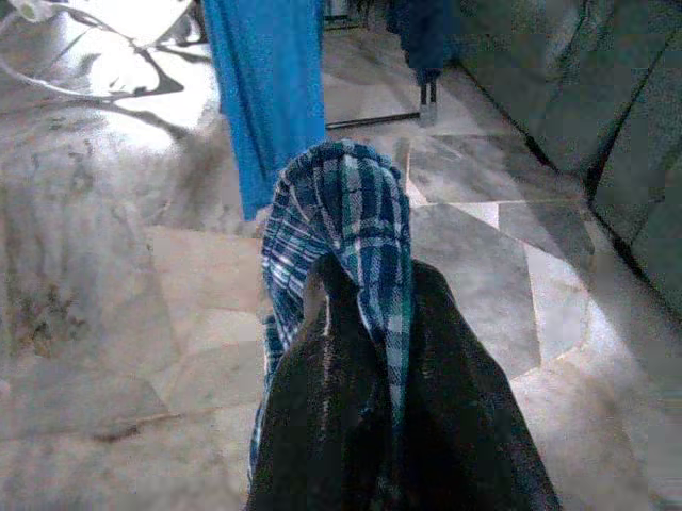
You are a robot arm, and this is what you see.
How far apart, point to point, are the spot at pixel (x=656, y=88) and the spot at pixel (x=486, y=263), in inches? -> 18.9 inches
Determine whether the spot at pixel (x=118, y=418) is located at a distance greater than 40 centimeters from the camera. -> Yes
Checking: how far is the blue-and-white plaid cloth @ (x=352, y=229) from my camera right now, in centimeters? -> 7.6 centimeters
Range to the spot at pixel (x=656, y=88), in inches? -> 33.6 inches
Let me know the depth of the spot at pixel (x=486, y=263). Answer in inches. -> 40.1 inches
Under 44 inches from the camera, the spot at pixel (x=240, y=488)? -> Yes
